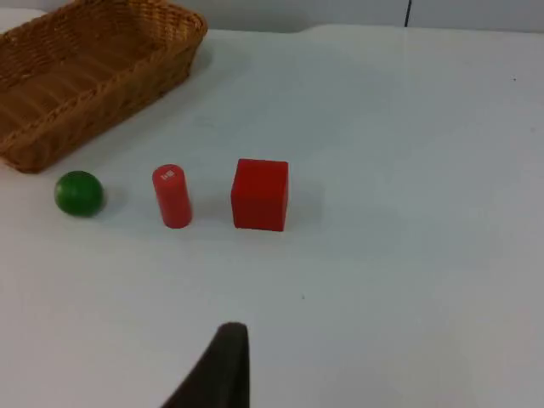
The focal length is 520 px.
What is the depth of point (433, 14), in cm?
72.1
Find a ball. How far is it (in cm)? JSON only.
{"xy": [79, 194], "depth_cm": 48.4}
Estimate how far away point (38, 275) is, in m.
0.467
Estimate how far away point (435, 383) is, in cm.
39.4
